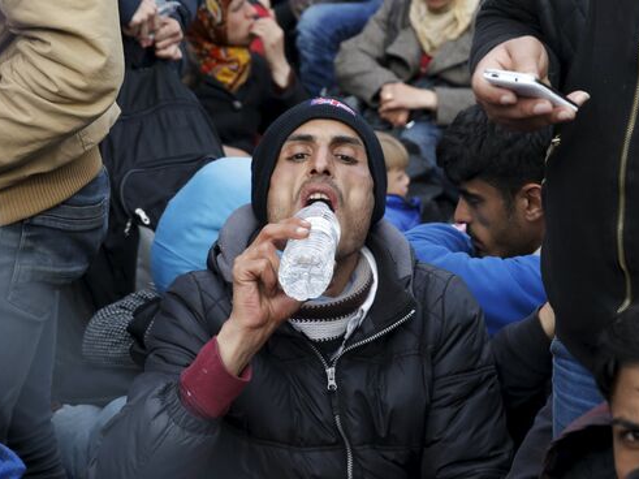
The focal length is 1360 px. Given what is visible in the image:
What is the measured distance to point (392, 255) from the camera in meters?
2.98

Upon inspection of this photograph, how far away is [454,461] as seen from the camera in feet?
9.27

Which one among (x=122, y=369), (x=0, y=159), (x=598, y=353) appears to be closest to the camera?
(x=598, y=353)

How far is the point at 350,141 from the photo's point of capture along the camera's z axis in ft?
10.0

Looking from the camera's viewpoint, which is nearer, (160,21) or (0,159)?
(0,159)

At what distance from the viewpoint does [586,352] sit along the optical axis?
2310mm

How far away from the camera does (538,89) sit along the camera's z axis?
205cm

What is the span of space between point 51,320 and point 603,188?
1344 mm

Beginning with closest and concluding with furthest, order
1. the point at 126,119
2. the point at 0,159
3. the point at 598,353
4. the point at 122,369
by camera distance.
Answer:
the point at 598,353, the point at 0,159, the point at 122,369, the point at 126,119

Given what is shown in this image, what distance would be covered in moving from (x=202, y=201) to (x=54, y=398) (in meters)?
0.68

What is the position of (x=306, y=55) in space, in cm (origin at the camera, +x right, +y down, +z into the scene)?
(-6, -84, 620)

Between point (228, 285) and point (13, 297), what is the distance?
44 centimetres

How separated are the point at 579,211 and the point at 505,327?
89cm

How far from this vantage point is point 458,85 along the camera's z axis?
5.20 m

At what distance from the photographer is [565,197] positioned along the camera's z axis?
7.42 feet

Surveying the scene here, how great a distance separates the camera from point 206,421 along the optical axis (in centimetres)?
255

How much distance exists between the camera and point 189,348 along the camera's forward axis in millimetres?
2810

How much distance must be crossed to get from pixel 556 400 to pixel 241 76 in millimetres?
3215

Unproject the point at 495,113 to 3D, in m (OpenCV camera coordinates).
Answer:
(0.28, -0.20, 2.18)

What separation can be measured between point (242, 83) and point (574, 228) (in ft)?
11.0

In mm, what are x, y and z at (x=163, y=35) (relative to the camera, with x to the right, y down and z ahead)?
(-450, -587, 3936)

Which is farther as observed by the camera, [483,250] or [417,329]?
[483,250]

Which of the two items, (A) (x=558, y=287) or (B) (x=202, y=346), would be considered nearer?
(A) (x=558, y=287)
